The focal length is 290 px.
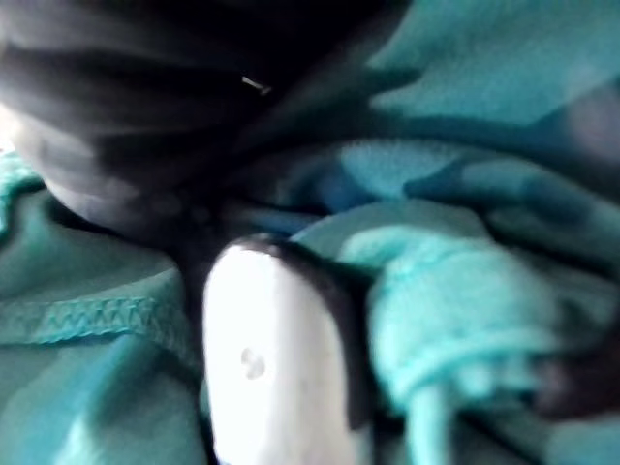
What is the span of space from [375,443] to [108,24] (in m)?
0.074

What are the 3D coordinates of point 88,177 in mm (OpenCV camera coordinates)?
(-51, -16, 71)

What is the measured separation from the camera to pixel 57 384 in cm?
6.7

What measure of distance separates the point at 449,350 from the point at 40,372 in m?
0.095

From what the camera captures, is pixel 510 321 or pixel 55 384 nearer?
pixel 510 321

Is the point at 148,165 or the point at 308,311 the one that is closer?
the point at 308,311

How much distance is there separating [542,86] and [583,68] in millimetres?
14

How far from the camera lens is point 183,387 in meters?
0.069

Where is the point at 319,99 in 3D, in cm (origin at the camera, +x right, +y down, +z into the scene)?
(0.4, -2.9, 6.0)

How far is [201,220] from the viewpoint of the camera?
8.8 cm

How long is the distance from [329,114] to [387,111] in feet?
0.040

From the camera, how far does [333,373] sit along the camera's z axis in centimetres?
3.9

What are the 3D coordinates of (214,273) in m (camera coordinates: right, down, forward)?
(-0.015, 0.005, 0.049)

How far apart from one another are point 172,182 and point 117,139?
0.016 m

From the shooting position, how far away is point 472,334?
0.066m

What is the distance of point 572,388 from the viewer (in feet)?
0.111

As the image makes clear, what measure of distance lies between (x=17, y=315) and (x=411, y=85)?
115 millimetres

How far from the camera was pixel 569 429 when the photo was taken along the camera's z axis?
3.6 cm

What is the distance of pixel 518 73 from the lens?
0.046 m

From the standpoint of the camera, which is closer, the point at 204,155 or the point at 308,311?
the point at 308,311

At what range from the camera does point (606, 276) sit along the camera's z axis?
0.140ft
